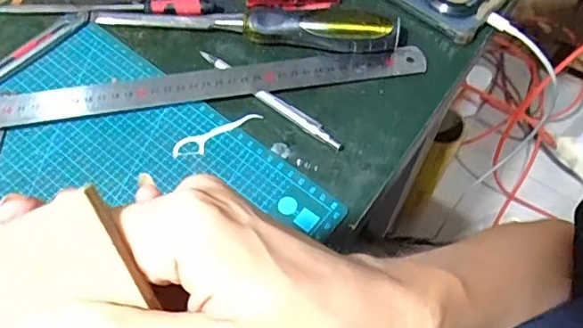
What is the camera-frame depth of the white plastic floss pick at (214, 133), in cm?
39.3
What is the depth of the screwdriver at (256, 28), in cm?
42.6
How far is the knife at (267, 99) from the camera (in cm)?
40.7
